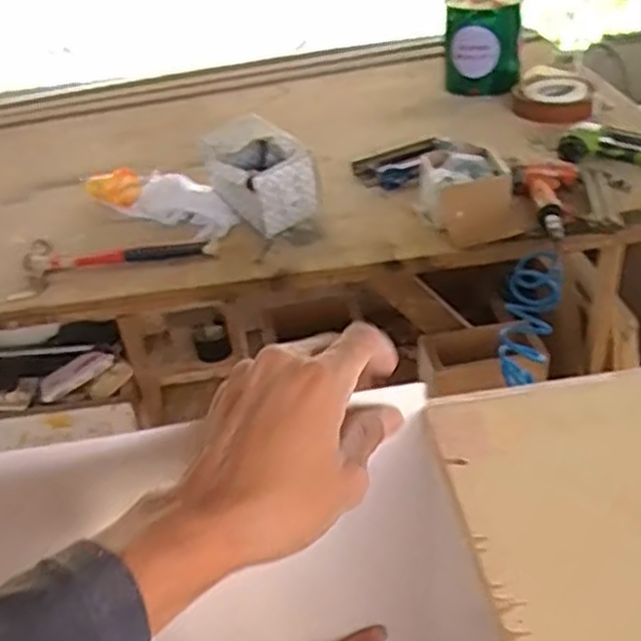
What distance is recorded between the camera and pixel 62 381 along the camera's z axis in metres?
1.30

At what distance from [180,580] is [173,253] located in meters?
1.03

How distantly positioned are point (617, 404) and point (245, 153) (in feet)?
3.47

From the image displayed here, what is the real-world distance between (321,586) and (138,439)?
182 mm

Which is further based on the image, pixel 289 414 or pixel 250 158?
pixel 250 158

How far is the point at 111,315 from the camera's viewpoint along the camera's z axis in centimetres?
129.7

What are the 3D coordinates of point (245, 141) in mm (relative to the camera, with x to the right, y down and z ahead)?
(-123, -295, 1318)

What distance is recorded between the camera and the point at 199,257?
4.314ft

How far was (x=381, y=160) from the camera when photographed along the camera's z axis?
4.893 feet

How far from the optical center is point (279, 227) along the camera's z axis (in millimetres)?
1343

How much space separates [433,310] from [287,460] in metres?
1.13

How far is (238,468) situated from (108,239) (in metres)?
1.07

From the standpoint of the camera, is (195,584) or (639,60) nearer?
(195,584)

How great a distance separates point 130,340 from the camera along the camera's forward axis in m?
1.34

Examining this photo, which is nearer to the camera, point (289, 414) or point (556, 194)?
point (289, 414)

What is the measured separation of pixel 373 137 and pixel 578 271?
488mm

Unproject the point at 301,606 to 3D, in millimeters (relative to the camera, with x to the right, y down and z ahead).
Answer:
(-13, 194, 523)

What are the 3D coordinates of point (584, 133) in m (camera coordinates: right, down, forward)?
(0.485, -0.343, 1.442)

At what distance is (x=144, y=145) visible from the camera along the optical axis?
1.89 m

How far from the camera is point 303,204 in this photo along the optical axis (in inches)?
53.01

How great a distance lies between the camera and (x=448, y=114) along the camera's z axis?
1669mm

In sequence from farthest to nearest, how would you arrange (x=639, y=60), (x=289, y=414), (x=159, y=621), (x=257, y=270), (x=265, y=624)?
1. (x=639, y=60)
2. (x=257, y=270)
3. (x=265, y=624)
4. (x=289, y=414)
5. (x=159, y=621)

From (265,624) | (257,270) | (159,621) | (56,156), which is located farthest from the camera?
(56,156)
